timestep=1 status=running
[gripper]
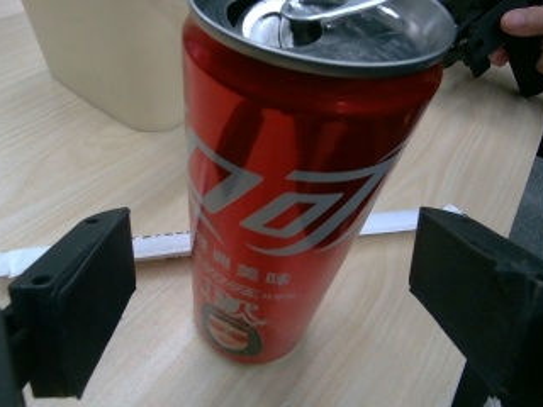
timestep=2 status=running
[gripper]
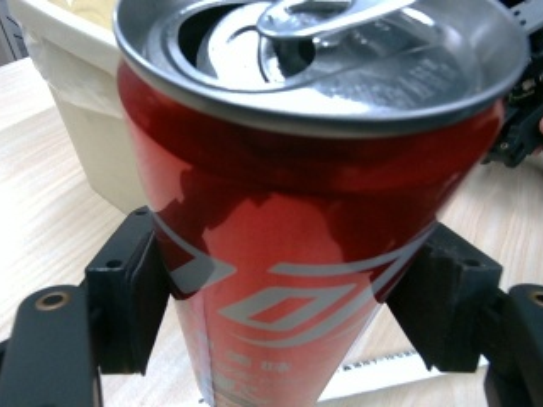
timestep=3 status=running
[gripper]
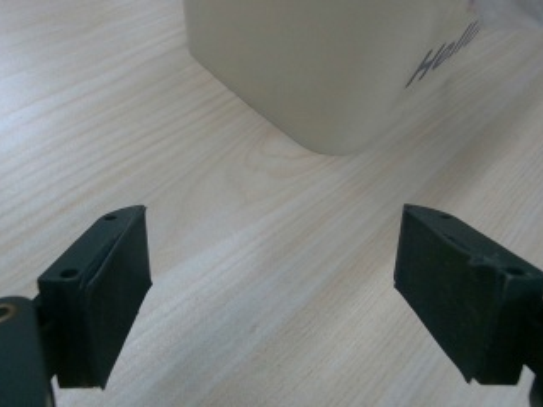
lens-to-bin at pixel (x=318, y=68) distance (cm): 16.5
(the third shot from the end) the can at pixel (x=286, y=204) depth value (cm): 8.7
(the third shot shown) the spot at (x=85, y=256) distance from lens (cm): 7.0
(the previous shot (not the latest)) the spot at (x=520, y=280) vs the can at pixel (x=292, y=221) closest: can at pixel (x=292, y=221)
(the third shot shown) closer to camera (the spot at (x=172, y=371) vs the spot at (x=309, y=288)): spot at (x=172, y=371)
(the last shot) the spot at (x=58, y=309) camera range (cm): 6.3
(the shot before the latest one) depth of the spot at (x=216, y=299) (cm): 7.1
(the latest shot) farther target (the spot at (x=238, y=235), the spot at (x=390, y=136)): spot at (x=390, y=136)
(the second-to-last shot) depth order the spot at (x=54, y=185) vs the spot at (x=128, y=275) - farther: spot at (x=54, y=185)
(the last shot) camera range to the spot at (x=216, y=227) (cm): 17.2
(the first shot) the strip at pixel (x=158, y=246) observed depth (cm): 19.3
